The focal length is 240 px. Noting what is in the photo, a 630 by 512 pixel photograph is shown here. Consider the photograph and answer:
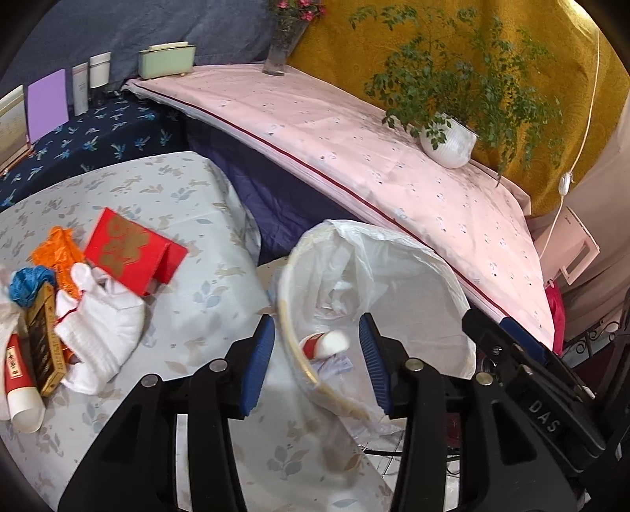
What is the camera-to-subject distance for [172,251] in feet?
0.644

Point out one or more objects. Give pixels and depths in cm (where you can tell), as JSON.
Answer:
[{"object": "orange wrapper", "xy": [59, 252]}, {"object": "red-and-white paper cup", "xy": [326, 344]}, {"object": "blue wad", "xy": [28, 284]}, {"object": "red envelope", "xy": [131, 252], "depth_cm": 15.5}]

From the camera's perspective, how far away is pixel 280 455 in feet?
0.419

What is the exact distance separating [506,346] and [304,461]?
0.500 feet

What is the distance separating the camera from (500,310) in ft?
0.882

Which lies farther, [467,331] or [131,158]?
[131,158]

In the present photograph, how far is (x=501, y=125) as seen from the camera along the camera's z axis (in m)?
0.359

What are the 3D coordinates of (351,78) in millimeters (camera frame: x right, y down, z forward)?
(143, -702, 763)

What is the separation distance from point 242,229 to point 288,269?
284 millimetres

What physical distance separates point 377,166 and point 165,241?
0.352m

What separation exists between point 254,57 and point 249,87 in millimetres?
517

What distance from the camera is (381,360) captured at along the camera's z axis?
8.2cm

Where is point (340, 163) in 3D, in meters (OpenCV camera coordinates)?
(0.035, -0.131, 0.325)

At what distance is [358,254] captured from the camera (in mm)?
306

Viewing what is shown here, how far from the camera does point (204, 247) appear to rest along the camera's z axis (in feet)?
0.719

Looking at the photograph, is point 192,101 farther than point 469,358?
Yes

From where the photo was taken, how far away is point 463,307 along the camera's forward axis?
10.16 inches

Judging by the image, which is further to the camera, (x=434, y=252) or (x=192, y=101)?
(x=192, y=101)
